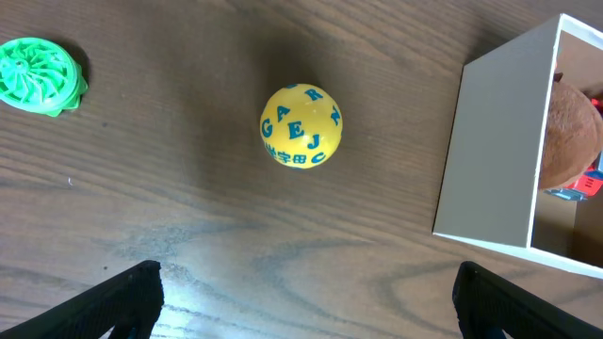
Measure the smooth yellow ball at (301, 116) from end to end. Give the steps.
Actual size ~ 6.2 cm
Edges: (301, 84), (301, 168)
Size in pixels = 168 - 84 = 84 px
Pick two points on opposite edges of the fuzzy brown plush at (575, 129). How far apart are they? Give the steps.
Actual size ~ 8.2 cm
Edges: (568, 183), (580, 91)
Size in pixels = sqrt((580 - 568)**2 + (183 - 91)**2) = 93 px
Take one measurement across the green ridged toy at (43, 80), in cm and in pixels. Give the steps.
Actual size ~ 5.2 cm
Edges: (43, 40), (43, 113)
Size in pixels = 113 - 40 = 73 px
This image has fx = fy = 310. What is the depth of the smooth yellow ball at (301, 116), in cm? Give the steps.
Depth = focal length * actual size / size in pixels = 310 * 6.2 / 84 = 22.9 cm
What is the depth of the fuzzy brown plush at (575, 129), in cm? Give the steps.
Depth = focal length * actual size / size in pixels = 310 * 8.2 / 93 = 27.3 cm
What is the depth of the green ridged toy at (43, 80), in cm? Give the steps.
Depth = focal length * actual size / size in pixels = 310 * 5.2 / 73 = 22.1 cm
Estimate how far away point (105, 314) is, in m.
0.070
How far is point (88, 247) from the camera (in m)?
0.231
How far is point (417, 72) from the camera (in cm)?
31.8
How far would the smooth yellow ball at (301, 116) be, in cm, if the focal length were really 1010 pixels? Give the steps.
Depth = focal length * actual size / size in pixels = 1010 * 6.2 / 84 = 74.5 cm
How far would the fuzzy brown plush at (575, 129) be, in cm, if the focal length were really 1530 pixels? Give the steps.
Depth = focal length * actual size / size in pixels = 1530 * 8.2 / 93 = 134.9 cm
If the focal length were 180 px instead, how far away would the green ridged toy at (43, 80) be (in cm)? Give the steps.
Depth = focal length * actual size / size in pixels = 180 * 5.2 / 73 = 12.8 cm
